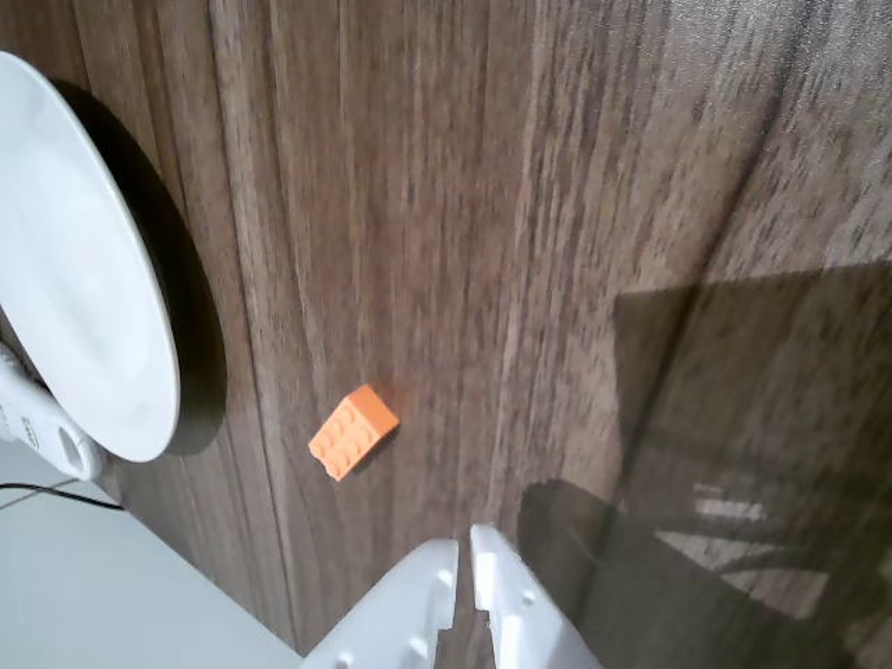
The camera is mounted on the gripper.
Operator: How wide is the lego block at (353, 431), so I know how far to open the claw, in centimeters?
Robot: 1.8 centimeters
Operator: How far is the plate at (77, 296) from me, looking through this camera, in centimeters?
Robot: 26.3 centimeters
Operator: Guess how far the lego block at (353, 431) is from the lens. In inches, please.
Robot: 6.2 inches
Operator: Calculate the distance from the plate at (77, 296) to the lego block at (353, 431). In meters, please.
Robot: 0.201 meters
